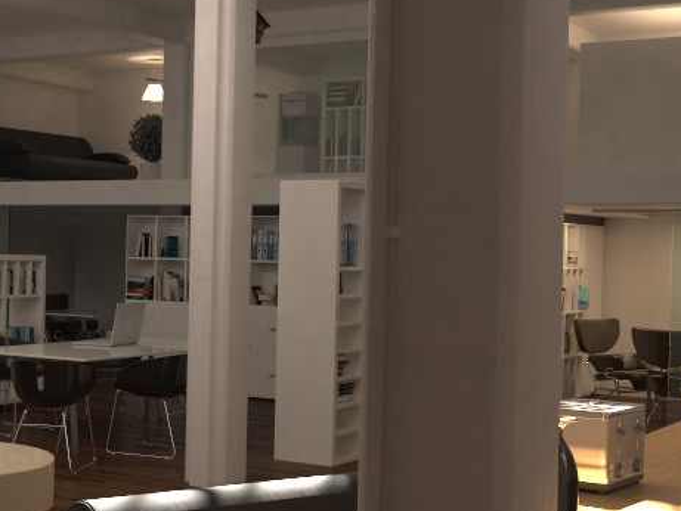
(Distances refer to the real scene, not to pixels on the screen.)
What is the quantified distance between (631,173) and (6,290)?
288 inches

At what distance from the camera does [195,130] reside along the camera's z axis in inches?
440

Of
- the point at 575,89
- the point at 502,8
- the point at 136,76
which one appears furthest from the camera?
the point at 136,76

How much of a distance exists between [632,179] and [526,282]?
12114 mm

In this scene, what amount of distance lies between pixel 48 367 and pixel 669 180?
7.29 meters

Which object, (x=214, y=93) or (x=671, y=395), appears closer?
(x=214, y=93)

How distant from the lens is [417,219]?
10.8 ft

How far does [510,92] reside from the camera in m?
3.22

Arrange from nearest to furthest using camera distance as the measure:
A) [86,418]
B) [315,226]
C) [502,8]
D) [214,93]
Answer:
[502,8] < [214,93] < [315,226] < [86,418]

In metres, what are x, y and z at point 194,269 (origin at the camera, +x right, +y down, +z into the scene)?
(-1.24, 0.12, 11.10)

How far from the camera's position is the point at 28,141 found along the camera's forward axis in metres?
22.5

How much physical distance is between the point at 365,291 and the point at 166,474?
8552 millimetres

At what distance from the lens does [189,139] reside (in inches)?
746

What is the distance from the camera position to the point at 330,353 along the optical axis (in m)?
12.4

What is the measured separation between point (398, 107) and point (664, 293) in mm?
17036

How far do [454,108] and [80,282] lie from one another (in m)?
22.0

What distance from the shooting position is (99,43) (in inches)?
770

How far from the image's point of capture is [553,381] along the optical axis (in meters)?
3.47

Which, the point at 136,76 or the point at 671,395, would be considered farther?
the point at 136,76

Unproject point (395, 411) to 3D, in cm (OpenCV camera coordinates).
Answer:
(13, 39, 333)

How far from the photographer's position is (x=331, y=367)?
12432 mm

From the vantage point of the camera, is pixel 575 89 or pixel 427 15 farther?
pixel 575 89

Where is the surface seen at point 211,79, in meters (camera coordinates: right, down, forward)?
(-1.08, -1.49, 11.03)
